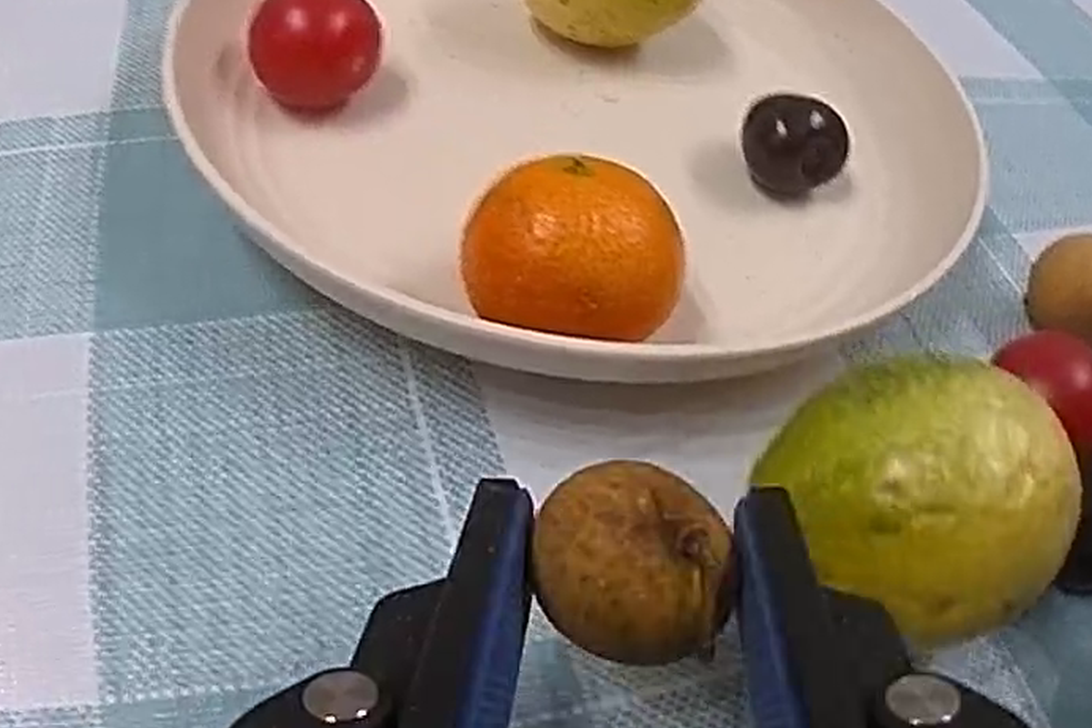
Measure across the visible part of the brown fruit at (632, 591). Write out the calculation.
Actual span ≈ 2.5 cm
Edge pixels: (632, 461), (632, 664)
Apparent span = 664 - 461 = 203 px
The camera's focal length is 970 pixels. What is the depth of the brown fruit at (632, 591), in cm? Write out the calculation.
Depth = focal length × actual span / apparent span = 970 × 2.5 / 203 = 11.9 cm
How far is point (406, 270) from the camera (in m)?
0.191
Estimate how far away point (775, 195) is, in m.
0.234
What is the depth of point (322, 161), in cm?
21.0
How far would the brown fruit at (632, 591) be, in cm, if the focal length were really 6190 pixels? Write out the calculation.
Depth = focal length × actual span / apparent span = 6190 × 2.5 / 203 = 76.2 cm
